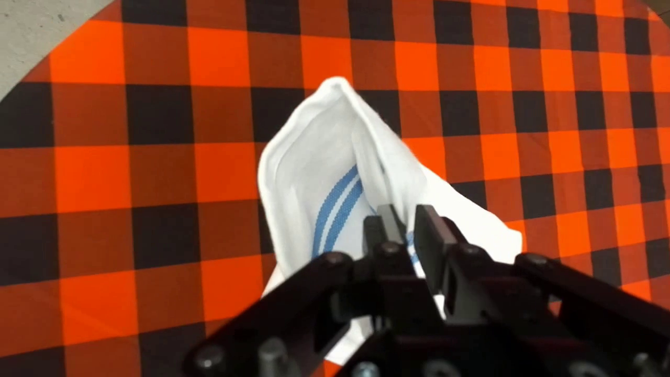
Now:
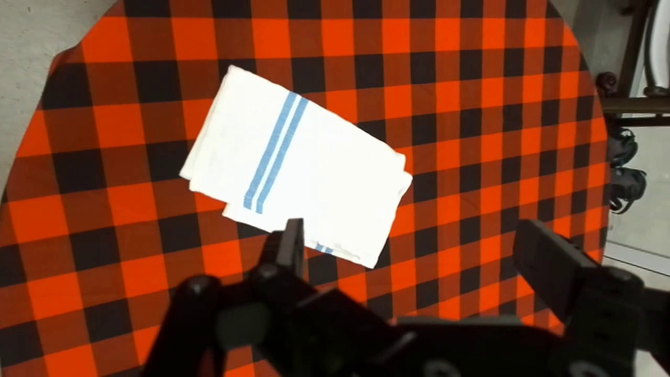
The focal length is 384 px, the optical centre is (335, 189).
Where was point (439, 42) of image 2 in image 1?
[548, 78]
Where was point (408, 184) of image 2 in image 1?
hidden
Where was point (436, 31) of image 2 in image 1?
[543, 65]
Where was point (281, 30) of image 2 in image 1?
[342, 52]
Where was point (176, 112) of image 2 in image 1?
[184, 161]
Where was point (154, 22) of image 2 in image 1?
[163, 32]
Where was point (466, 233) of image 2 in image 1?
hidden
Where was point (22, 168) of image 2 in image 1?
out of view
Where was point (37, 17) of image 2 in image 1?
hidden
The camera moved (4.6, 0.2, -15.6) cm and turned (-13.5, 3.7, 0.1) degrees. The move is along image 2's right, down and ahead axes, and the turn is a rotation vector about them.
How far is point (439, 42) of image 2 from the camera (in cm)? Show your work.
Same point in image 1: (548, 78)
Lens distortion: small
With the camera's turn undone = (548, 78) rotated by (13.5, -3.7, -0.1) degrees = (536, -24)
Parallax in x = 536 − 439 = 97 px
Pixels from centre = 536 − 335 = 201 px
Depth = (focal length × move right − pixels from centre × move ahead) / parallax = (384 × 4.6 − 201 × (-15.6)) / 97 = (1766.4 − (-3135.6)) / 97 = 4902 / 97 = 50.5 cm
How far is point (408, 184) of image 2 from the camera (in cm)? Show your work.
Same point in image 1: hidden, so can't triangulate
Depth by eye ≈ 51.2 cm
